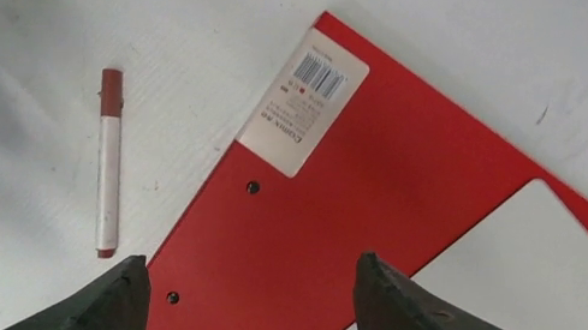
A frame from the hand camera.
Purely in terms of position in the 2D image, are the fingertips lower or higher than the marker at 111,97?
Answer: Lower.
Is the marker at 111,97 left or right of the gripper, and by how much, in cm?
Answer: Left by 9 centimeters.
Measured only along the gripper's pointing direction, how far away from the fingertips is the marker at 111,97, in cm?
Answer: 18 centimeters.
